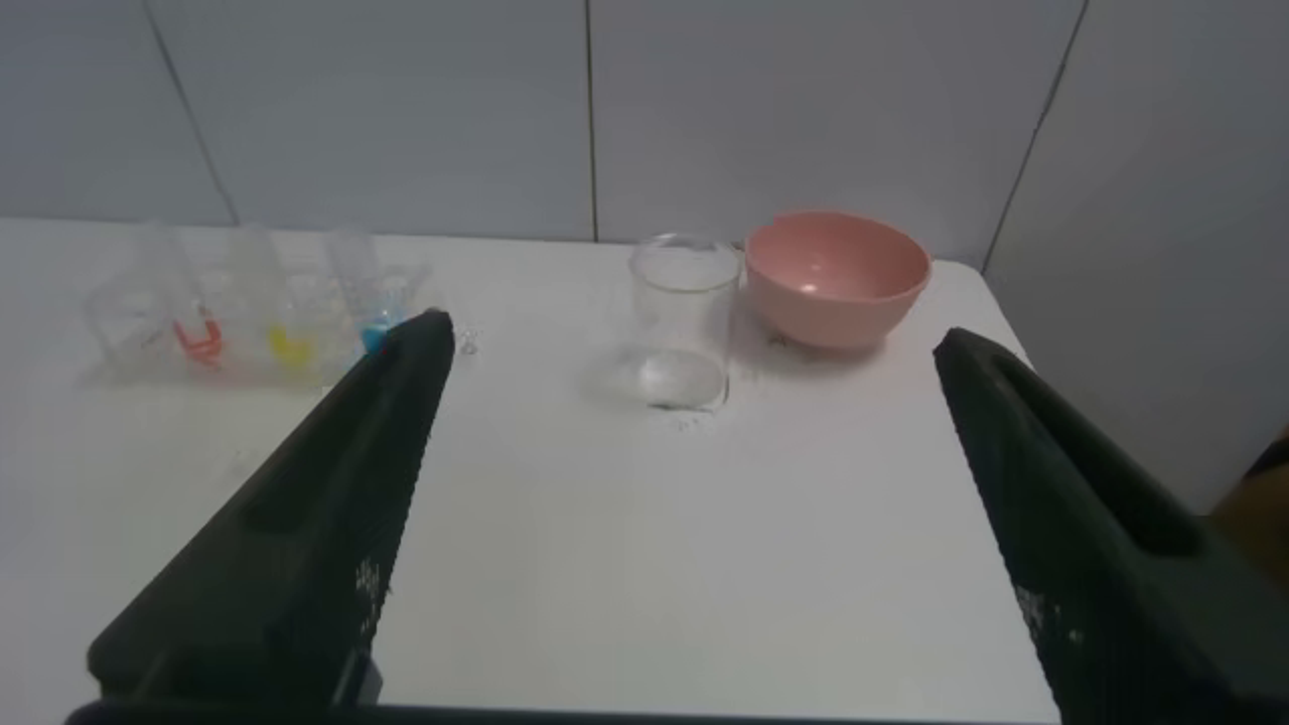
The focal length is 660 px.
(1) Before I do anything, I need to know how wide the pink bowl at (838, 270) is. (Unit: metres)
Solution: Measured across, the pink bowl at (838, 270) comes to 0.146 m.
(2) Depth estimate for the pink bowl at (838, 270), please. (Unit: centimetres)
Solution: From the viewpoint of this photo, the pink bowl at (838, 270) is 58.0 cm away.
